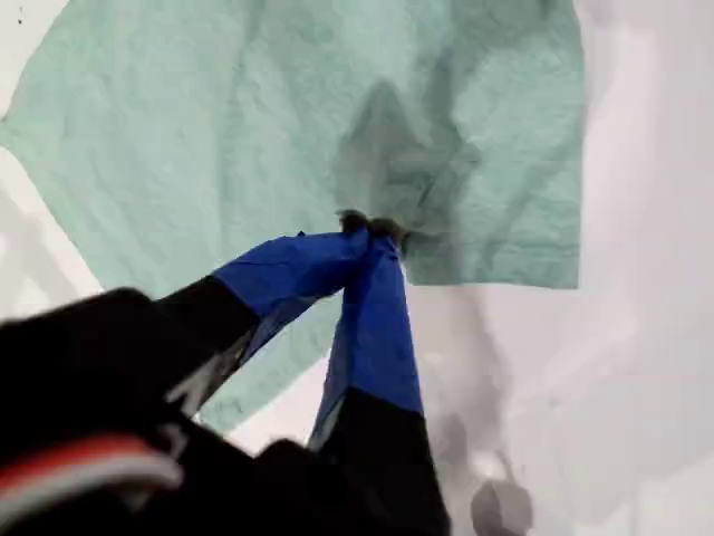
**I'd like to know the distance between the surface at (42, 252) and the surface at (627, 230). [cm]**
38.3 cm.

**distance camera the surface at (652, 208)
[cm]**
24.6 cm.

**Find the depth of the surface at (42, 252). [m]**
0.403 m.

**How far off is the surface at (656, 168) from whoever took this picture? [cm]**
23.8 cm.

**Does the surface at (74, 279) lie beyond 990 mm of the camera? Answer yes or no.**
No.

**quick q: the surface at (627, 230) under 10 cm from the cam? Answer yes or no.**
No.

